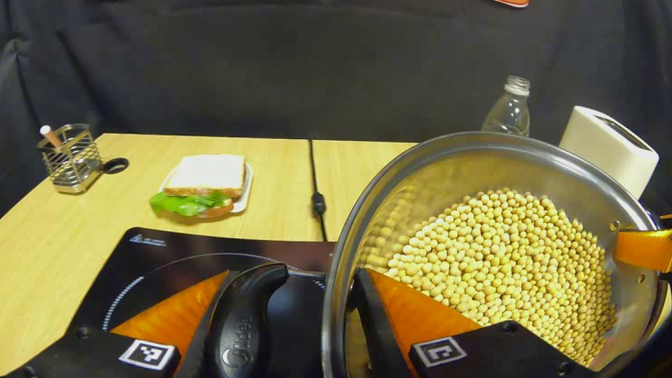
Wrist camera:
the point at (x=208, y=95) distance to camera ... 0.55 m
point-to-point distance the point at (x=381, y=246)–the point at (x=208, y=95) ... 0.54 m
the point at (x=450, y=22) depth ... 0.45 m
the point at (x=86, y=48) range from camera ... 0.42 m
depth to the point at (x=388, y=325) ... 0.10 m
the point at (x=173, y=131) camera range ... 0.60 m
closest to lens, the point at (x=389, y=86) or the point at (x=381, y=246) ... the point at (x=381, y=246)
